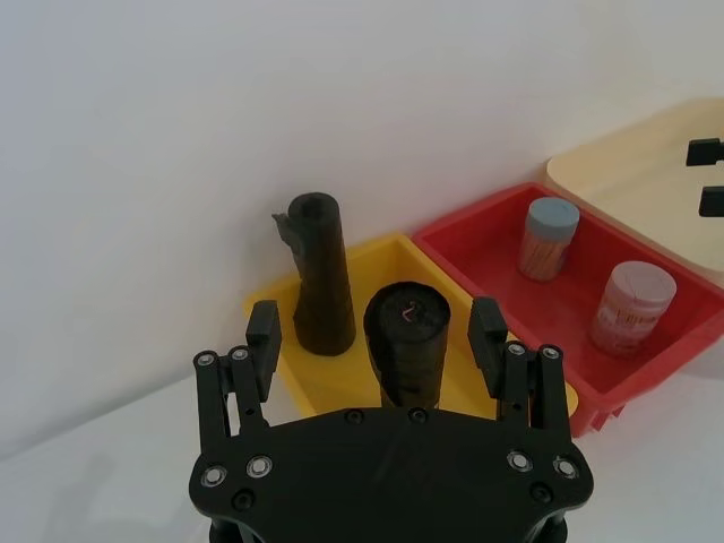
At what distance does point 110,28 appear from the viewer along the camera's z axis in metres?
0.25

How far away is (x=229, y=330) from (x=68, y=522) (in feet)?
0.64

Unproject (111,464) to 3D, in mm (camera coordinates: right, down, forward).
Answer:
(-211, 162, 374)

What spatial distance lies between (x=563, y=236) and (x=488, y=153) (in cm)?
12.2

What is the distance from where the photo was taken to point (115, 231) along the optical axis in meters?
0.32

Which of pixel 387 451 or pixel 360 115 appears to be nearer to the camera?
pixel 387 451

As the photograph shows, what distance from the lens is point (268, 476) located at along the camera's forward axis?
0.362 ft

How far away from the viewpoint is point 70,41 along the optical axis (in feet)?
0.79

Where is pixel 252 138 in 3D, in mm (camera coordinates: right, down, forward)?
(-81, -102, 335)

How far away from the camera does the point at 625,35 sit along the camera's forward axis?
49.3 centimetres

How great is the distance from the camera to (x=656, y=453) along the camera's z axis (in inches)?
14.68

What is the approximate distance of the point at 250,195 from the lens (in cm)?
36.1

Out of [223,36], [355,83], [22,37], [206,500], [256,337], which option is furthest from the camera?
[355,83]

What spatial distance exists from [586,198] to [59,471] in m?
0.68

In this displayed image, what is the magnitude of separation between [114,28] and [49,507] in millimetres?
357

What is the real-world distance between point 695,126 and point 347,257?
0.61 m

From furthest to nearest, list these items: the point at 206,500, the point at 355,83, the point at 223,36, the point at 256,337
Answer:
the point at 355,83
the point at 223,36
the point at 256,337
the point at 206,500

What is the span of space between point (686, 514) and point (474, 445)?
0.34m

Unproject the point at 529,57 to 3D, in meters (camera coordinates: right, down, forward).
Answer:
(0.169, -0.216, 0.442)

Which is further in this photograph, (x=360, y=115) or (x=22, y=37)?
(x=360, y=115)

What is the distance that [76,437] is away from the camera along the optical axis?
382 millimetres

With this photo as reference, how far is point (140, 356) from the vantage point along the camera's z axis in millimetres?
402

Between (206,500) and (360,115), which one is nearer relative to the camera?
(206,500)
